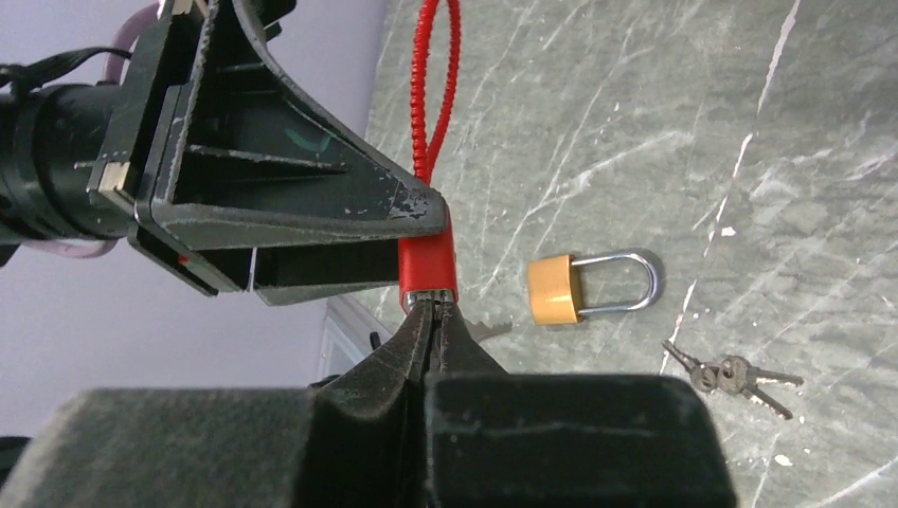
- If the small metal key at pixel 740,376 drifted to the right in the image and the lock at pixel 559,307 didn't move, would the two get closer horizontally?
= no
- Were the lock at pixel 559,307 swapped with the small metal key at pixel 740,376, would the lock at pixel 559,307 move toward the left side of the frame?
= no
